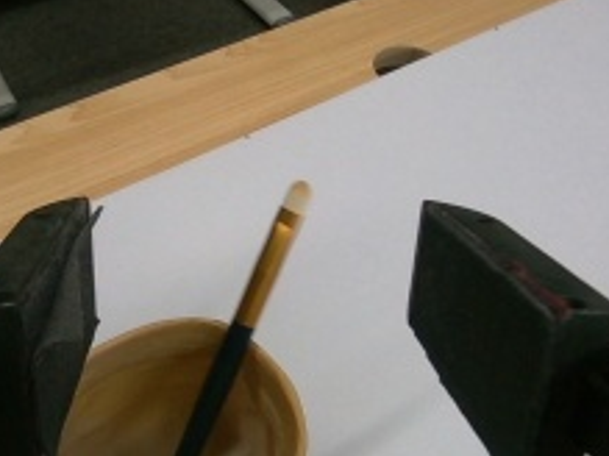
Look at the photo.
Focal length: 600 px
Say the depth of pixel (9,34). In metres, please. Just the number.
1.425
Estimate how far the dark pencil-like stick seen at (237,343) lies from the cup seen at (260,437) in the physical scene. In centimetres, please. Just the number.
5.7
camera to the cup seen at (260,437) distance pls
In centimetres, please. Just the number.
20.3
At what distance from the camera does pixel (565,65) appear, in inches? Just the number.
16.6
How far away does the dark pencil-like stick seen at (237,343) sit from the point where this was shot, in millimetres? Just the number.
161
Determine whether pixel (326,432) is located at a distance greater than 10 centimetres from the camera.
Yes.
